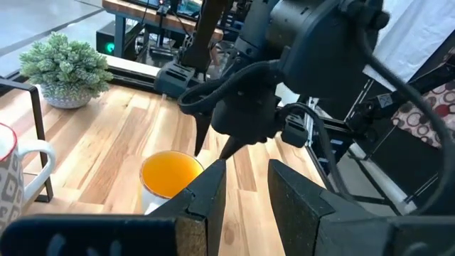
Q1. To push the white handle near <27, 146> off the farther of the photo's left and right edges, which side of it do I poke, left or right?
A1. left

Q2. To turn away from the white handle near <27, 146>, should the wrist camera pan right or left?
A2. right

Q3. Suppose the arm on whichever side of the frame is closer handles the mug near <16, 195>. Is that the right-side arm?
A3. no

